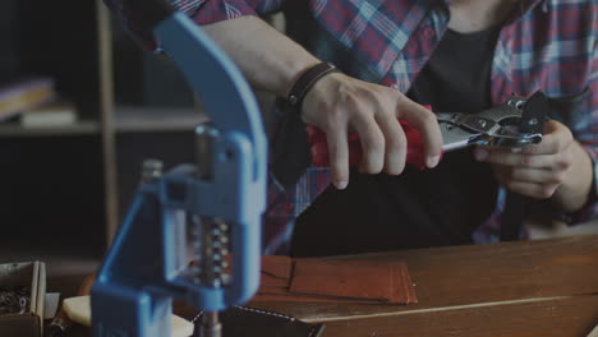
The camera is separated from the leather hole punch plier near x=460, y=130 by 109.6 cm.
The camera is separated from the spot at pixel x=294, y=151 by 132.9 cm.
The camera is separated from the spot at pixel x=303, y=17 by 130.1 cm.
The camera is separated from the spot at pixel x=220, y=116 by 78.7 cm.
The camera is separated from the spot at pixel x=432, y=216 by 136.2 cm.
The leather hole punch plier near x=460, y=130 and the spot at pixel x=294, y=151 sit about 28.5 cm from each other.
